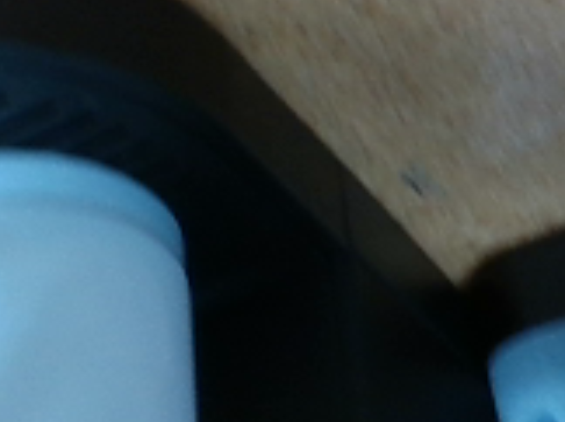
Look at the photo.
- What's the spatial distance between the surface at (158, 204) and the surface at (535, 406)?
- My estimate is 12.6 cm.
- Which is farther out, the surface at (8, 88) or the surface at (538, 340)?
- The surface at (538, 340) is the more distant one.
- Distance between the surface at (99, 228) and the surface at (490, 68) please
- They're about 9.5 cm apart.
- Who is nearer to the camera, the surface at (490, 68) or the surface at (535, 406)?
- The surface at (490, 68) is closer to the camera.
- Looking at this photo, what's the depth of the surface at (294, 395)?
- Around 23.1 cm.
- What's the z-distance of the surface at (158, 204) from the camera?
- The camera is 22.2 cm from the surface at (158, 204).
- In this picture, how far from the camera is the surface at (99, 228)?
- That's 20.5 cm.
